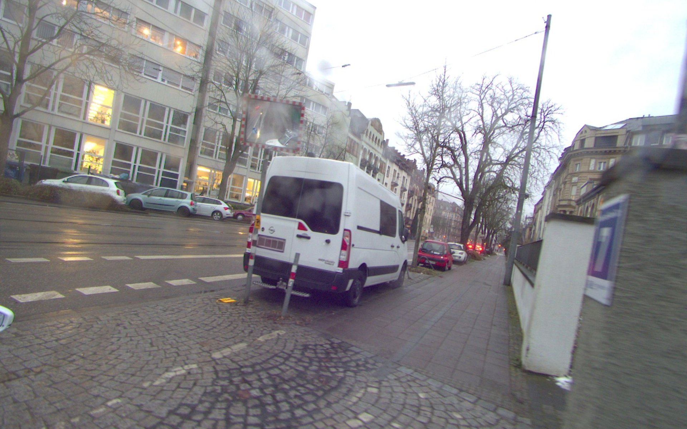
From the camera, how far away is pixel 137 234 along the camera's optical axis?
1064 cm

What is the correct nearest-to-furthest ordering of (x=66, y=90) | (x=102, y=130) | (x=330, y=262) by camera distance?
1. (x=330, y=262)
2. (x=102, y=130)
3. (x=66, y=90)

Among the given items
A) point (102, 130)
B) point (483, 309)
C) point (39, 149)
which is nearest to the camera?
point (483, 309)

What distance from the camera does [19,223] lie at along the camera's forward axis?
8.69 meters

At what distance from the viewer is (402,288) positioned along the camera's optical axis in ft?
31.5

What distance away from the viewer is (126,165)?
2824 cm

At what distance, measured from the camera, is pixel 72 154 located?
1027 inches

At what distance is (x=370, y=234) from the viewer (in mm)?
6616

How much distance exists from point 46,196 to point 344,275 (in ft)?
53.2

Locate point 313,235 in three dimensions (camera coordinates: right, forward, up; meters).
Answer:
(-0.53, 5.90, -0.18)

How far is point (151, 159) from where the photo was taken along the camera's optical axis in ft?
103

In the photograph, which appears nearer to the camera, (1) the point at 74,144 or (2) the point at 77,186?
(2) the point at 77,186

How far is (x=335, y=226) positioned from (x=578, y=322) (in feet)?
11.4

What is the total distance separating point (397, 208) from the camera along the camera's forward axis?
8651mm

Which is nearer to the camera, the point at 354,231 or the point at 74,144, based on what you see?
the point at 354,231

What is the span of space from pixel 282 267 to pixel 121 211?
1499 cm

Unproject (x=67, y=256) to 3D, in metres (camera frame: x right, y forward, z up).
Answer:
(-5.10, 6.47, -0.57)

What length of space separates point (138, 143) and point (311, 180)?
28.2 meters

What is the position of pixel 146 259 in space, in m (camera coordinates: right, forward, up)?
(-4.16, 7.40, -0.72)

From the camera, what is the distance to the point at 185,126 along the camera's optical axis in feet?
101

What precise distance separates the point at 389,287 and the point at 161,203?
16672 millimetres

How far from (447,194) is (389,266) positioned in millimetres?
28584

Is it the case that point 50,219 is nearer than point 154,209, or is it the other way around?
point 50,219
